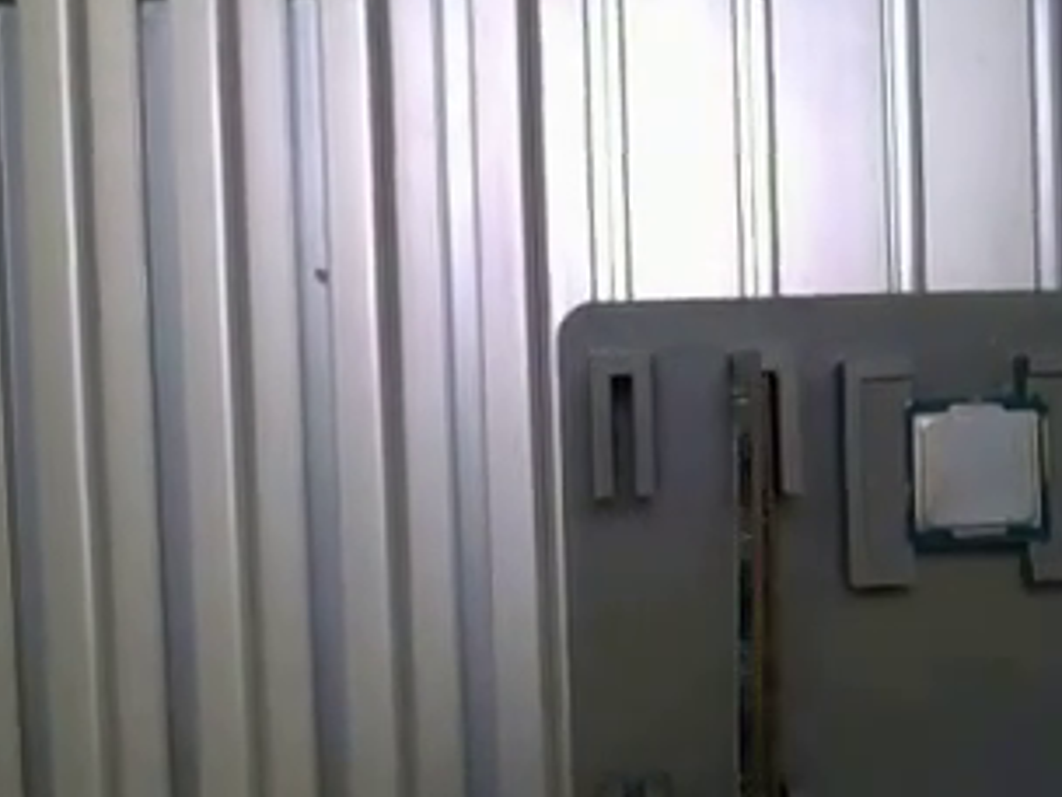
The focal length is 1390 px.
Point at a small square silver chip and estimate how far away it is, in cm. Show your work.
Pixel: (972, 473)
Opposite edges: (976, 403), (976, 540)
Apparent size = 540 - 403 = 137 px
Real size ≈ 3.4 cm
Distance = focal length * real size / apparent size = 1390 * 3.4 / 137 = 34.5 cm
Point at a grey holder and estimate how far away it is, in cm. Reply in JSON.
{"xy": [930, 753], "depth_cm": 36.3}
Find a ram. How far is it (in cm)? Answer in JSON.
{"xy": [752, 592], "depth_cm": 35.5}
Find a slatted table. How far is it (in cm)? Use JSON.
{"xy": [165, 648], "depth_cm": 36.6}
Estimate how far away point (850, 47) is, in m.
0.36
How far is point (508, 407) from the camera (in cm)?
36.5
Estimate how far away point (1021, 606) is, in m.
0.36
